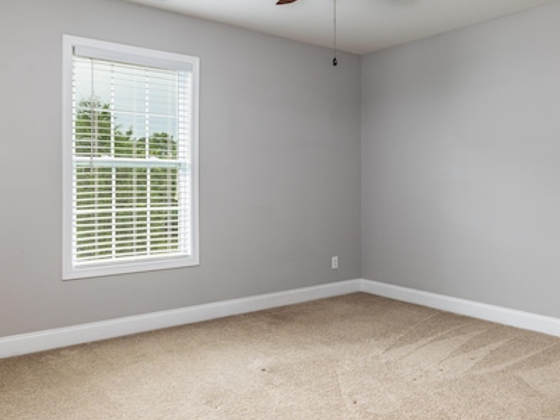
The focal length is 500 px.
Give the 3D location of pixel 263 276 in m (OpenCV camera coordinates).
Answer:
(-0.14, 0.62, 4.73)

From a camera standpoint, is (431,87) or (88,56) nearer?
(88,56)

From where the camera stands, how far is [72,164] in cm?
373

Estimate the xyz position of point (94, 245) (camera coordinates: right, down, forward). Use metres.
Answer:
(-1.38, 0.26, 3.89)

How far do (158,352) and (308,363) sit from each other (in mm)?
1055

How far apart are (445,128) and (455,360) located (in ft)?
7.20

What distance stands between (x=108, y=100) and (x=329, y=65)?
2.29m

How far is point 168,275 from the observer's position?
4196mm

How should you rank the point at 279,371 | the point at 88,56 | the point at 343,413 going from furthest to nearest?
the point at 88,56, the point at 279,371, the point at 343,413

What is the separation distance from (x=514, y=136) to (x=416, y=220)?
4.14 feet

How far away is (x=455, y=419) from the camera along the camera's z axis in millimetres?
2427

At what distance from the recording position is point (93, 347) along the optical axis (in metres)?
3.68

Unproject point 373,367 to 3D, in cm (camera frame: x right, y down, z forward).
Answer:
(60, 100, 317)

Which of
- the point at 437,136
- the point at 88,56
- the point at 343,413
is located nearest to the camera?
the point at 343,413

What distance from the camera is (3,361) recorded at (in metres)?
3.42

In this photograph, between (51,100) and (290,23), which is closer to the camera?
(51,100)

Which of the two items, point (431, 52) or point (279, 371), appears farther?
point (431, 52)

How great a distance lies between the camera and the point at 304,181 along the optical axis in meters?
4.98

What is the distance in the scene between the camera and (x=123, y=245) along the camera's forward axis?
4.02 metres

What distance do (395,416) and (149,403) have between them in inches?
50.5

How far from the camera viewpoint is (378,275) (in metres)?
5.27

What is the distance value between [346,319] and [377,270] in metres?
1.13

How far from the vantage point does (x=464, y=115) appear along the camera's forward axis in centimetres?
434
